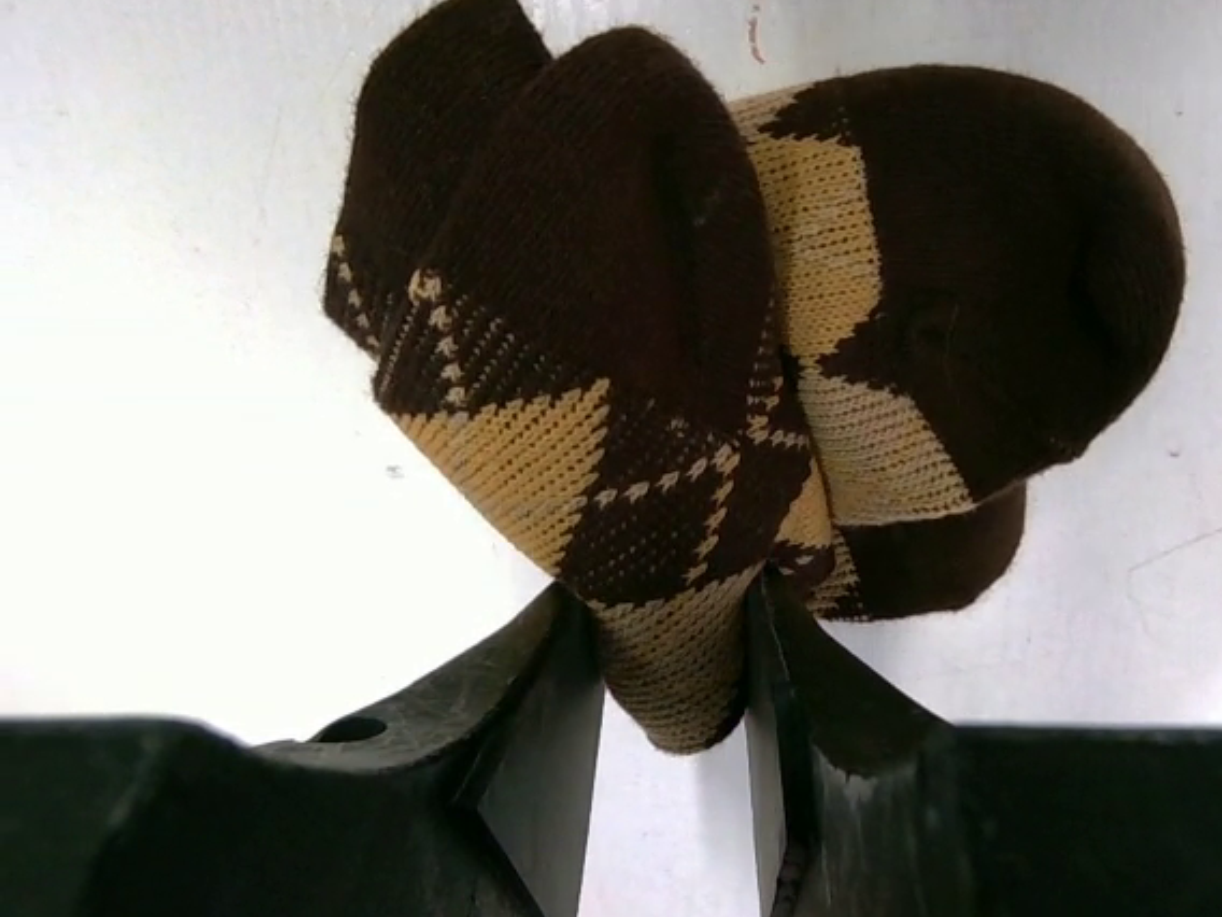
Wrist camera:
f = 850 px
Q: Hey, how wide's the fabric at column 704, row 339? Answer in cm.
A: approx. 8.5 cm
